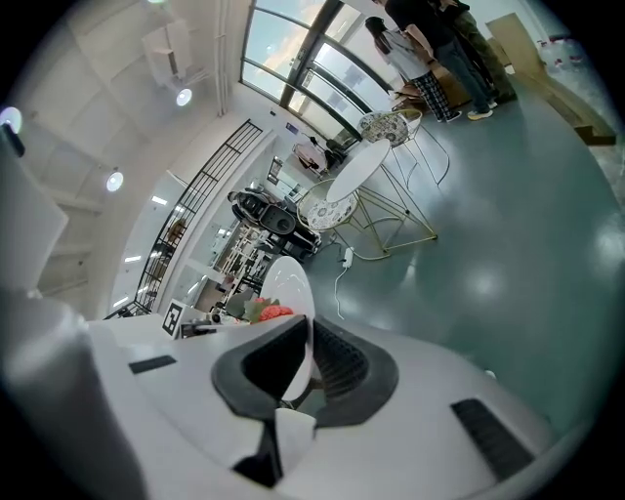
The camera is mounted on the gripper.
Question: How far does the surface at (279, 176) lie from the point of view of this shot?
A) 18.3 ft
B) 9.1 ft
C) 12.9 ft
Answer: A

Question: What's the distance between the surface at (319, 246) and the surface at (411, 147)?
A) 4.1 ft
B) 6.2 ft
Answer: B

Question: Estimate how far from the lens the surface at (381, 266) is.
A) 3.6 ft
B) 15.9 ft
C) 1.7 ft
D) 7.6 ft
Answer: A

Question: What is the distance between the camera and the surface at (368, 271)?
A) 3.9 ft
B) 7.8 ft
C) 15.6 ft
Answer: A

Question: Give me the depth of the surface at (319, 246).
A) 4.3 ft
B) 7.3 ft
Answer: B

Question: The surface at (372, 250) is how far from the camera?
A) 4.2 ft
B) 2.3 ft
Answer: A

